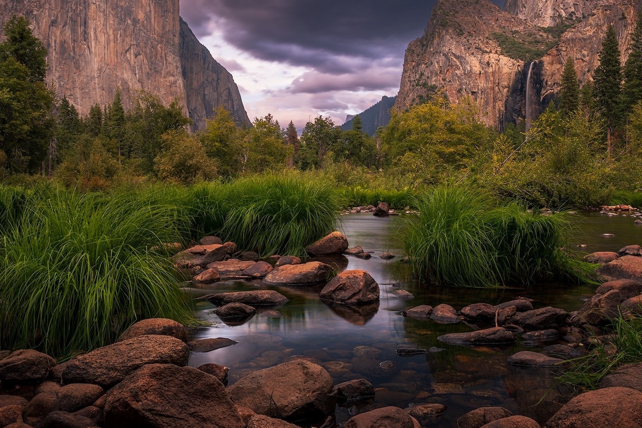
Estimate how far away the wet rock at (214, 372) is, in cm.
433.6
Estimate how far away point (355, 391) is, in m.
4.090
